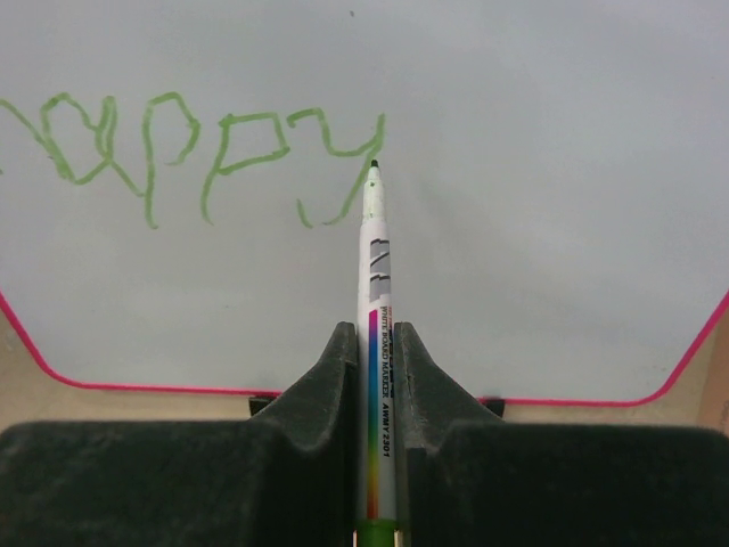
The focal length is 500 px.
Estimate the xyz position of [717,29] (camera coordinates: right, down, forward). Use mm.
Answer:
(133, -92, 181)

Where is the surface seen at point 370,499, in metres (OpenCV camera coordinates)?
(0.001, 0.045, 0.097)

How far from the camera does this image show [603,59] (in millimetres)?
190

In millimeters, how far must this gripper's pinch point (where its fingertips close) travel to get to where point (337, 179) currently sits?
104

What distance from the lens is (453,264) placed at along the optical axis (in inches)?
10.26

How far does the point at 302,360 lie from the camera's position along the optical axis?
0.317 meters

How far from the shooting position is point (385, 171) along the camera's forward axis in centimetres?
22.7

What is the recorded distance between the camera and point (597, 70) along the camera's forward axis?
0.193 m

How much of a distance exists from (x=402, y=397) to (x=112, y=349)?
0.274 m

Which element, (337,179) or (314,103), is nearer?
(314,103)

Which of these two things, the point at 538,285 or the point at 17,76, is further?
the point at 538,285

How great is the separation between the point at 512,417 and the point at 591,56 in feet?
0.843

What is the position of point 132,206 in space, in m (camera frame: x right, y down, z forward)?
(-0.114, -0.033, 0.247)

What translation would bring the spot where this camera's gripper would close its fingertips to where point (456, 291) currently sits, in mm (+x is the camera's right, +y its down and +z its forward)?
(47, -8, 123)

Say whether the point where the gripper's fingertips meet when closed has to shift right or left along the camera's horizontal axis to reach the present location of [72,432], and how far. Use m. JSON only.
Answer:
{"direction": "left", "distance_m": 0.025}

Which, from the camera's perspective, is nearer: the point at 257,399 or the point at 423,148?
the point at 423,148

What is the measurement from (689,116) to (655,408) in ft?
0.798

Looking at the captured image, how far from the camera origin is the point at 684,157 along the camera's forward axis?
21.5cm

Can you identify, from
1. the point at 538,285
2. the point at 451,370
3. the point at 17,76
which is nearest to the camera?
the point at 17,76

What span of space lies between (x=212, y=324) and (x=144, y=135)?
11.9 centimetres

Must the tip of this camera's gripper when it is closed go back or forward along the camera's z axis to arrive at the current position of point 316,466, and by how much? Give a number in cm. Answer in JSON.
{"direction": "back", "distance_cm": 9.5}

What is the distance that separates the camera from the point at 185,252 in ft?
0.868

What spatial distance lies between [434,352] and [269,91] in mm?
179

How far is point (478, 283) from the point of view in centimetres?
26.8

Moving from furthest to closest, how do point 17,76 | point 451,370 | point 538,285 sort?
point 451,370, point 538,285, point 17,76

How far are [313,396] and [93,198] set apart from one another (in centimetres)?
20.6

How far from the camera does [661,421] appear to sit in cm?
35.7
